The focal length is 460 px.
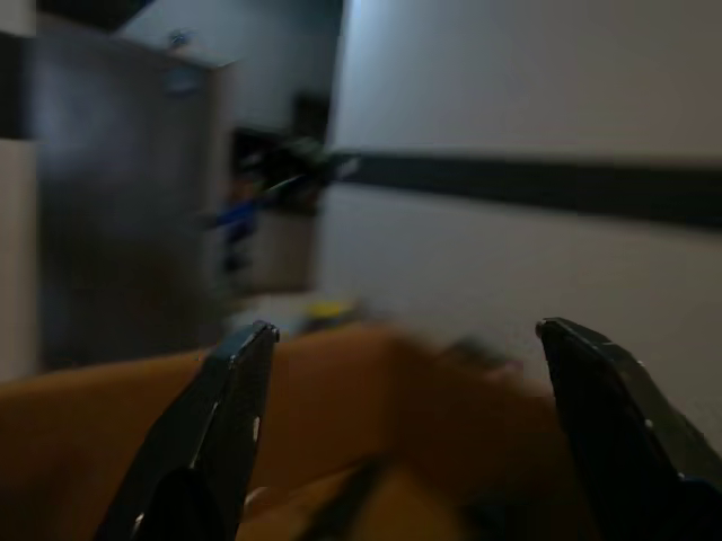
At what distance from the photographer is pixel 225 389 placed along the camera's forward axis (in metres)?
0.078

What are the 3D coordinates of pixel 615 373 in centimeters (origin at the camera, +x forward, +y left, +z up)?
(8.0, -4.4, -1.9)

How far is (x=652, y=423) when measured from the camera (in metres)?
0.071

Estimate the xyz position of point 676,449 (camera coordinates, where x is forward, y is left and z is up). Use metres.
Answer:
(0.067, -0.046, -0.027)

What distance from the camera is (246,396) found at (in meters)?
0.086

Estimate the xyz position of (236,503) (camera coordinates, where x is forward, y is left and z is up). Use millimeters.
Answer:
(77, 22, -40)

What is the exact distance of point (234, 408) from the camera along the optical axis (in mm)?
80

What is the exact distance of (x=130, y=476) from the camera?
7.1cm

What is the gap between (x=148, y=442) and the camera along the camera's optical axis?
74 millimetres

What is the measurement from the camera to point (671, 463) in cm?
6.5

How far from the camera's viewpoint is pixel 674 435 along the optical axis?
0.069 m

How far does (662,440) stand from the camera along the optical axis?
0.068m
